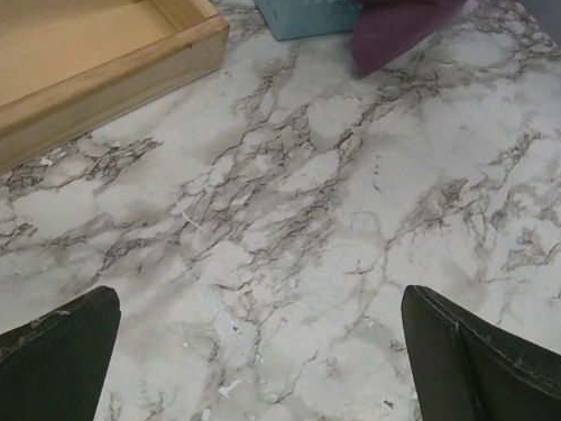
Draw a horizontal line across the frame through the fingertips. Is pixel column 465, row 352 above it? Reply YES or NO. NO.
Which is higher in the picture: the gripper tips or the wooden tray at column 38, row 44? The wooden tray at column 38, row 44.
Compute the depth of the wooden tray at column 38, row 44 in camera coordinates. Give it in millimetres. 410 mm.
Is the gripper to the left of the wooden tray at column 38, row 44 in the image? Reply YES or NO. NO.
